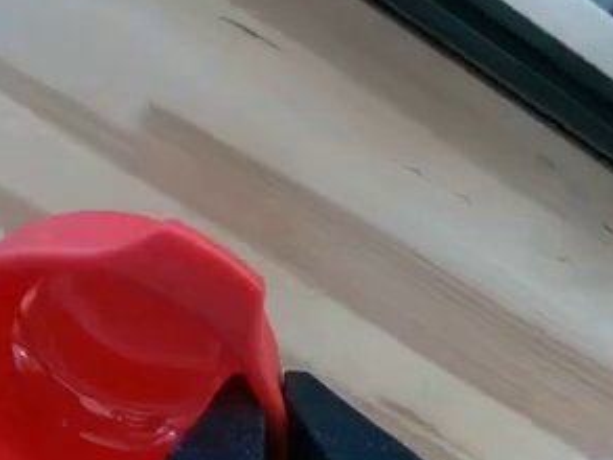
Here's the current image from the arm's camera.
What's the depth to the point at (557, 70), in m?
That's 0.256 m.
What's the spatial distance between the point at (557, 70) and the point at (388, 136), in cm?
Around 6.1 cm.
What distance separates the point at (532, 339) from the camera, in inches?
Somewhere near 11.0 in.
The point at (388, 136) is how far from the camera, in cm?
Its depth is about 26.1 cm.
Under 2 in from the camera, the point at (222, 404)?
no
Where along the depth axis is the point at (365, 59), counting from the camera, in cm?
It's roughly 25.7 cm from the lens.
